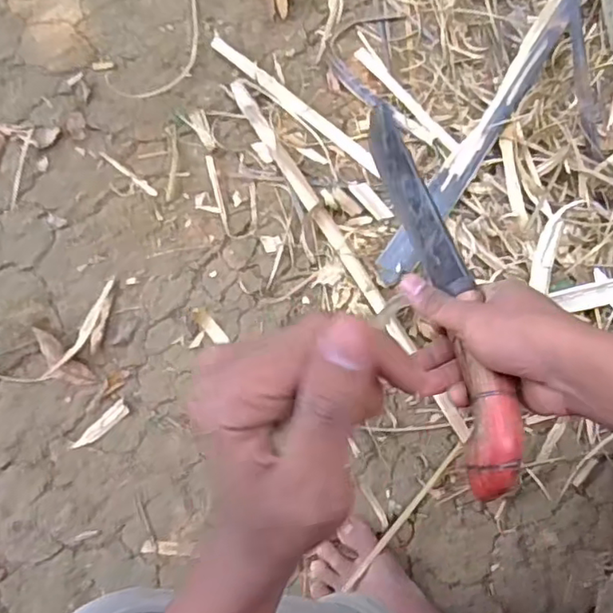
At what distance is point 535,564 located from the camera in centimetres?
65.2

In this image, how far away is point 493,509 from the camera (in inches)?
26.13

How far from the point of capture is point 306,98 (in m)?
0.882

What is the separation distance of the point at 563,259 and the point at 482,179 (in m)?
0.148

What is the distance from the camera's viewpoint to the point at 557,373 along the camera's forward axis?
321mm

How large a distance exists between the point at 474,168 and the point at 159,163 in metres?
0.436

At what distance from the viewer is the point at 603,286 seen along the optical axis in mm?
678

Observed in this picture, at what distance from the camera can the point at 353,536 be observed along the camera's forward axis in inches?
27.26

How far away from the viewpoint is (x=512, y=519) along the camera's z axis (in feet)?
2.168

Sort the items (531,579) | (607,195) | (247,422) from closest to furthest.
(247,422)
(531,579)
(607,195)

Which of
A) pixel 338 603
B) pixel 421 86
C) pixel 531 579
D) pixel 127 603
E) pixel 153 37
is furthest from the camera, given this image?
pixel 153 37

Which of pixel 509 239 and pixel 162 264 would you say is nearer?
pixel 509 239

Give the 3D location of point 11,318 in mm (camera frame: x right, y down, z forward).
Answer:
(-359, 19, 896)

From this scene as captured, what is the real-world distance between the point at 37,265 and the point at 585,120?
28.95 inches

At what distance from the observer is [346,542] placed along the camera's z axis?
691 mm

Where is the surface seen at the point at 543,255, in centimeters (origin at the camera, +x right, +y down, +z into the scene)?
(28.7, -6.1, 68.6)

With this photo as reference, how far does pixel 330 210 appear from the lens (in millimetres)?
811

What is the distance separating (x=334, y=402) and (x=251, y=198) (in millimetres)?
687

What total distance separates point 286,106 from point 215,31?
0.584ft

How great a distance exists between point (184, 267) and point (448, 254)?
1.635 ft

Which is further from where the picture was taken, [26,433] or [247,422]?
[26,433]

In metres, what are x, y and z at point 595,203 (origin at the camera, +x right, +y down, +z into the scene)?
(0.363, -0.128, 0.703)

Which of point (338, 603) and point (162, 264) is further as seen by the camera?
point (162, 264)
